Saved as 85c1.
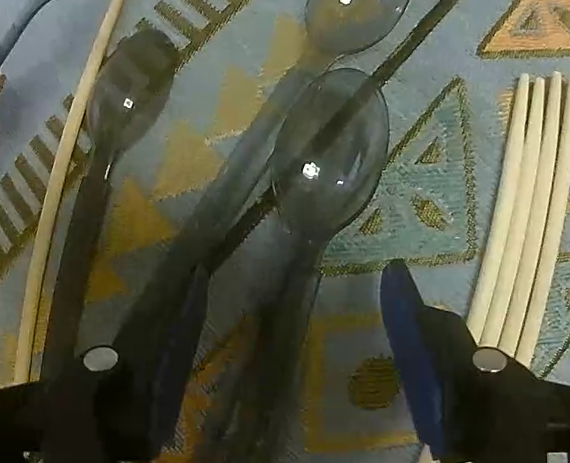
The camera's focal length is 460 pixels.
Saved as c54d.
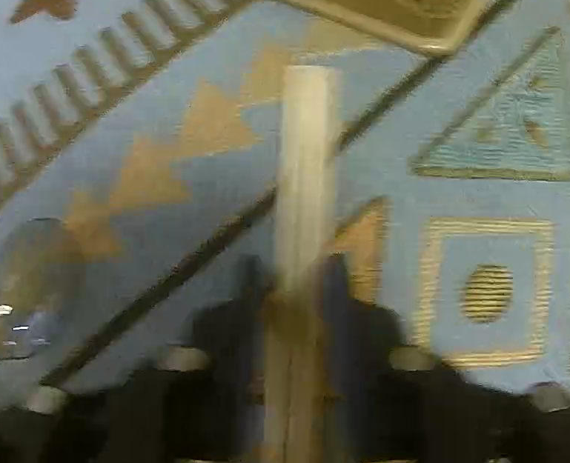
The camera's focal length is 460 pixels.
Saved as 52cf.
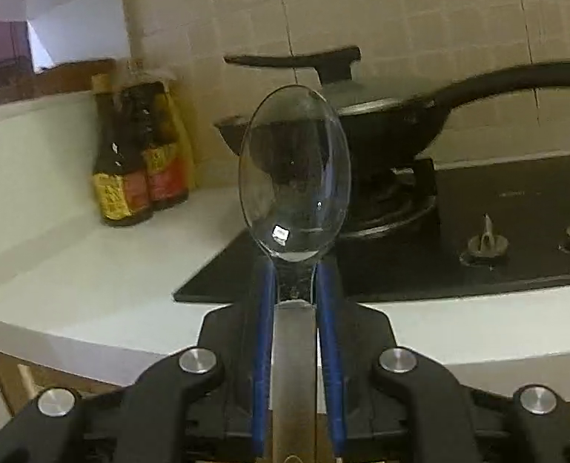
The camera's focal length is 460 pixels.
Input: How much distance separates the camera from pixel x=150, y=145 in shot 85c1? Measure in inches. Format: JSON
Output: {"value_in": 6.2}
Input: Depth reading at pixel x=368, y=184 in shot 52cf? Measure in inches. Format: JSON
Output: {"value_in": 23.2}
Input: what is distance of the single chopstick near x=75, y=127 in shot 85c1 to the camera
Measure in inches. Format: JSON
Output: {"value_in": 6.3}
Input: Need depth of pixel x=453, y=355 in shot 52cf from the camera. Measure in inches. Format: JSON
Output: {"value_in": 11.7}
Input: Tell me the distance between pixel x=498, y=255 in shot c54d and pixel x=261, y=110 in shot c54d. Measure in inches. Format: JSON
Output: {"value_in": 3.5}
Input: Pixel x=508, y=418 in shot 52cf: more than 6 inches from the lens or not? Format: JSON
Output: {"value": false}
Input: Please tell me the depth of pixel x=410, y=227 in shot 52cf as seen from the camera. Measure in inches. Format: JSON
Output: {"value_in": 20.8}
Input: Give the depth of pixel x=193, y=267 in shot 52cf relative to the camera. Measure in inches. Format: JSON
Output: {"value_in": 22.0}
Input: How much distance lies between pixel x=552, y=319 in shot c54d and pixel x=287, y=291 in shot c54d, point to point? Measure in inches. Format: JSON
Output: {"value_in": 3.4}
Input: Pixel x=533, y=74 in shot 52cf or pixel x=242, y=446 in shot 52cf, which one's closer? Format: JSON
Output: {"value": "pixel x=242, y=446 in shot 52cf"}
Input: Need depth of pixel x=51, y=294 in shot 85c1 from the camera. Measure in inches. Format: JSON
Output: {"value_in": 6.1}
